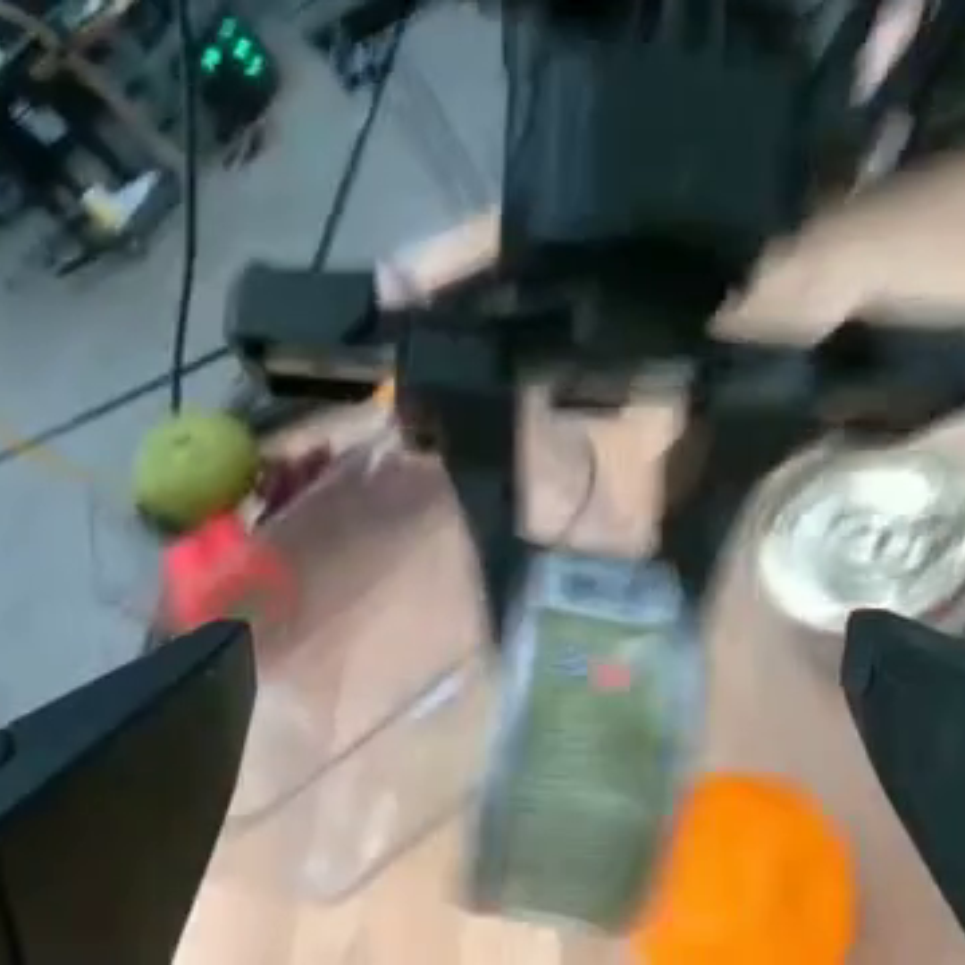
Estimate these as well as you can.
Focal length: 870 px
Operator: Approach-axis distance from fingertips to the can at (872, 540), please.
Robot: 0.202 meters.
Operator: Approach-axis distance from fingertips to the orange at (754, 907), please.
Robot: 0.095 meters.
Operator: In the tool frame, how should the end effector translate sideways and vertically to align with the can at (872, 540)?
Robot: Go 0.141 meters right and 0.072 meters down.
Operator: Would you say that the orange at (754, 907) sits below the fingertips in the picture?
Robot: Yep.
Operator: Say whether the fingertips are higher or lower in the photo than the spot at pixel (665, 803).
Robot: The fingertips are higher in the photo.
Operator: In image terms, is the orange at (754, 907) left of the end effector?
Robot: Nope.
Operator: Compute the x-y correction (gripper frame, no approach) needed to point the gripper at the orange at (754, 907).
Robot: Go 0.072 meters right and 0.141 meters down.
